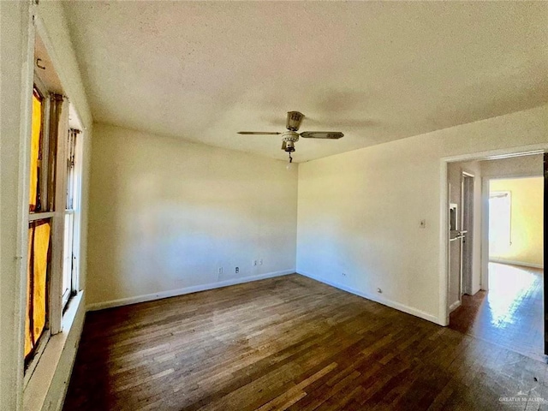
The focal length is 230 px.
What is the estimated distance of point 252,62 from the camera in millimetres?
1656

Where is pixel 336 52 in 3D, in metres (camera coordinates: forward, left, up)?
(1.52, -0.41, 1.01)

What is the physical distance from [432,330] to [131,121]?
4484mm

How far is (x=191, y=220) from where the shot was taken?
3754 mm

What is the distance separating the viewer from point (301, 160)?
4844 millimetres

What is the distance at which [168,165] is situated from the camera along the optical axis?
139 inches

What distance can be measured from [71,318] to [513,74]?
12.9 ft

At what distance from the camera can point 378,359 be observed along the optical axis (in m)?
2.19

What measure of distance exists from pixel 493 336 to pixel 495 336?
0.13 feet

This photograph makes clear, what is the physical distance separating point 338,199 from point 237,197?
1.86 m

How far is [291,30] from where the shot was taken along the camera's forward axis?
134cm

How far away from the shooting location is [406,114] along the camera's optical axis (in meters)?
2.48

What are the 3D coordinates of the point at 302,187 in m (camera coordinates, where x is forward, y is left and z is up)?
(5.02, -0.63, 0.40)

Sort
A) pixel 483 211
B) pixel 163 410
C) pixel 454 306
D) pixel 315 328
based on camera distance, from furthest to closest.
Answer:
pixel 483 211
pixel 454 306
pixel 315 328
pixel 163 410

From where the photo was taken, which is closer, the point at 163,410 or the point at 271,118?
the point at 163,410

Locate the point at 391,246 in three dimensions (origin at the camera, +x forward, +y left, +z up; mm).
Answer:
(3424, -1754, -606)

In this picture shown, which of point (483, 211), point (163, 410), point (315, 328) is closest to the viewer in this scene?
point (163, 410)

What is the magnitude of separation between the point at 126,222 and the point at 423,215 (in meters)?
4.08

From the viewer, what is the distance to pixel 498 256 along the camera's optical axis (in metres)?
6.66

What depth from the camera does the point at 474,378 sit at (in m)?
1.96

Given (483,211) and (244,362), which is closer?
(244,362)

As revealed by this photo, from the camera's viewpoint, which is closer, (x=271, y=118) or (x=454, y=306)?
(x=271, y=118)

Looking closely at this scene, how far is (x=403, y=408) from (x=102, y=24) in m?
3.20
